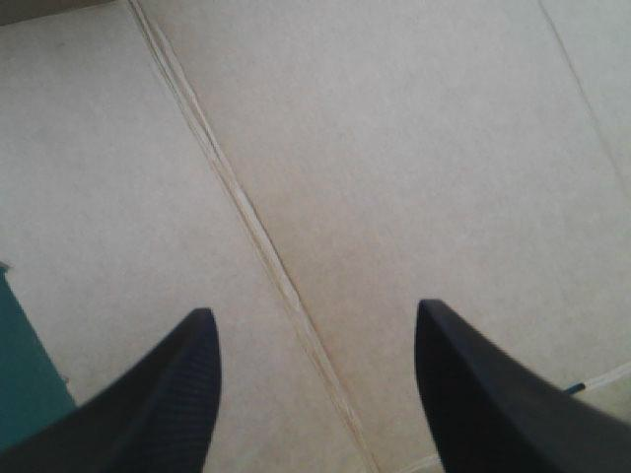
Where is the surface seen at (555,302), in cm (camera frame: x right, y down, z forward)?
(12.3, 4.6, 24.9)

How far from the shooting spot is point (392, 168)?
0.244 metres

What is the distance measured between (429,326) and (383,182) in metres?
0.146

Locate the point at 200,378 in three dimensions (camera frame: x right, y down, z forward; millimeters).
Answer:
(-23, 35, 101)

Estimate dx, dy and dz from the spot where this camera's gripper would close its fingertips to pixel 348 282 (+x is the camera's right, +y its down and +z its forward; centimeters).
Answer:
(1.7, 0.5, 13.0)

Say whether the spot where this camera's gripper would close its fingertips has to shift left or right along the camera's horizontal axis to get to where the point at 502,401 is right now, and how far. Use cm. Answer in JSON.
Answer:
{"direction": "right", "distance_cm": 2.7}

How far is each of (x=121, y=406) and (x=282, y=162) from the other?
0.179 meters

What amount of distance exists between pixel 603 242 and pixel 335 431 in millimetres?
167

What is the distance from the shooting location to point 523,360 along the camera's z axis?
0.829 feet

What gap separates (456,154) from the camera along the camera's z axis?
243mm

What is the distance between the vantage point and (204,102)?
245mm

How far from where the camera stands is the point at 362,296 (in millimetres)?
251

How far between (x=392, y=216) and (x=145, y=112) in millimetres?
135

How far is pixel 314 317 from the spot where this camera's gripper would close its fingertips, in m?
0.134

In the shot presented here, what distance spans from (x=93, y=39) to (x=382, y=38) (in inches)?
5.61

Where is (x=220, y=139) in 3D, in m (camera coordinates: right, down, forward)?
(-0.046, -0.037, 0.246)

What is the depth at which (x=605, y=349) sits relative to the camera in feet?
0.824

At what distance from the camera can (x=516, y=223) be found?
0.245m

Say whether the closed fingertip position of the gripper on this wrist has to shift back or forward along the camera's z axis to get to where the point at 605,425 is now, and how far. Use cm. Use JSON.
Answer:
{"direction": "back", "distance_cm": 5.3}

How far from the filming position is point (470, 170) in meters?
0.243

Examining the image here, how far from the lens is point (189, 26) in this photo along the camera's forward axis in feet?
0.793

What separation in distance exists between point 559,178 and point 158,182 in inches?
7.90
